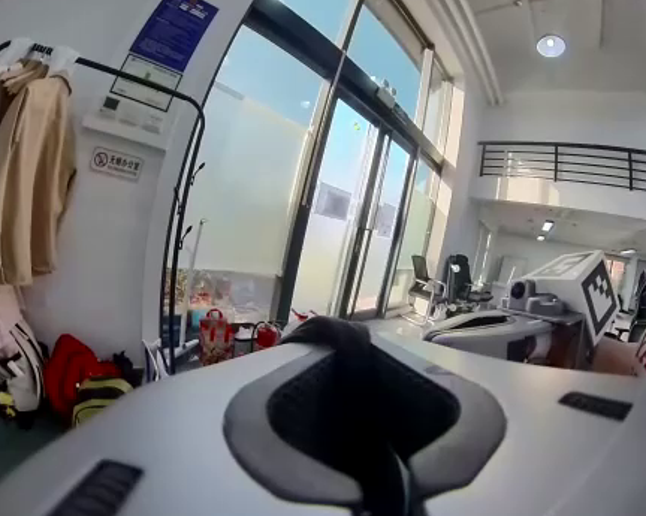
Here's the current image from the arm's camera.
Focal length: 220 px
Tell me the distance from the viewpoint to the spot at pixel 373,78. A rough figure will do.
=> It's about 2.0 m away.
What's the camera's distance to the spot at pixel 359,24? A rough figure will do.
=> 1.8 m, roughly.
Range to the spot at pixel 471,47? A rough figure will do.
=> Its depth is about 2.3 m.
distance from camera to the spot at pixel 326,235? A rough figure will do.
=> It's 2.2 m away.
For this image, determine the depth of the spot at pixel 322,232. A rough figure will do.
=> 2.2 m from the camera.
